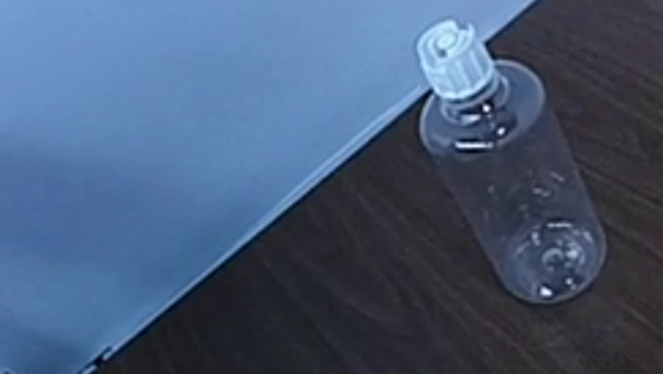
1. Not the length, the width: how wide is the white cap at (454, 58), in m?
0.032 meters
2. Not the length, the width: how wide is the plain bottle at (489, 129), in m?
0.067 meters
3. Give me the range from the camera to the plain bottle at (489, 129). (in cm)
45.0 centimeters
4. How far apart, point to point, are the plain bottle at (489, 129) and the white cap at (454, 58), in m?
0.041 meters
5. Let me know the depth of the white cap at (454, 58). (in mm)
436 millimeters
